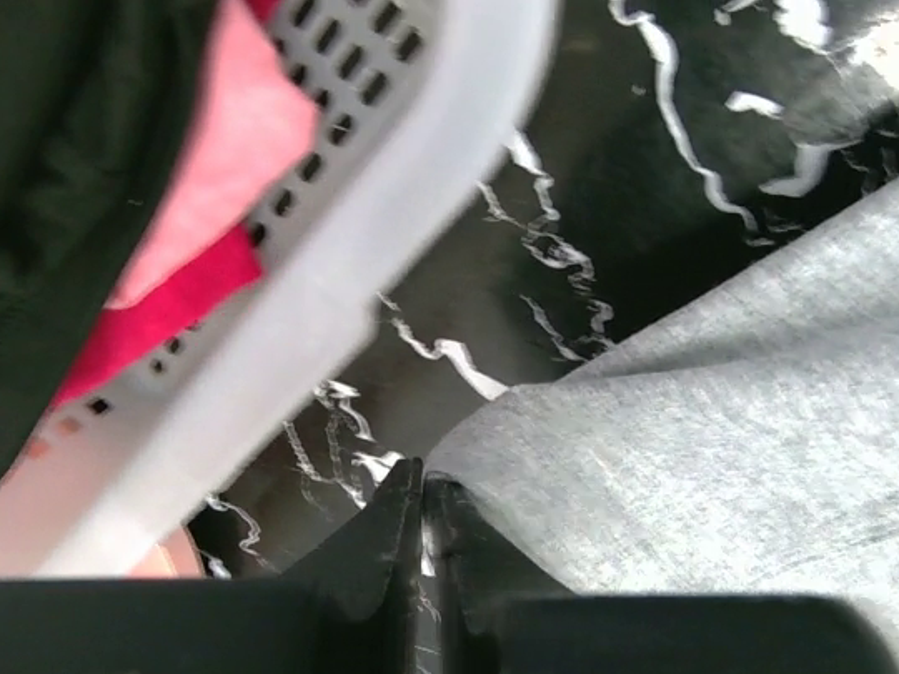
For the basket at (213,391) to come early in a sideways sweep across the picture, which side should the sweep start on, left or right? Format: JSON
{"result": "left"}

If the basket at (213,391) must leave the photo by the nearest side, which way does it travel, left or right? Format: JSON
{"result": "left"}

